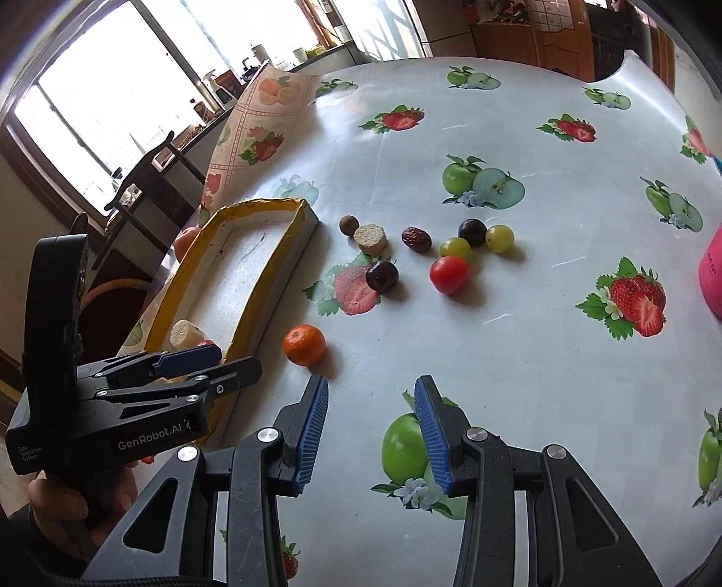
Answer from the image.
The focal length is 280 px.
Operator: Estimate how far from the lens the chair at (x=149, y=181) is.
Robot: 0.848 meters.
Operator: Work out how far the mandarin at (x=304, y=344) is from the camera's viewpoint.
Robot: It's 0.218 meters away.
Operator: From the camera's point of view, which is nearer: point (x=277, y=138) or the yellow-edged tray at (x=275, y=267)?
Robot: That's the yellow-edged tray at (x=275, y=267).
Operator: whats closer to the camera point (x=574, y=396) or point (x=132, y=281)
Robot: Should be point (x=574, y=396).
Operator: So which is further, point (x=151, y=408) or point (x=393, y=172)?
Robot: I'd go with point (x=393, y=172).
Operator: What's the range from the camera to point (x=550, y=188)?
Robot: Around 0.227 meters.
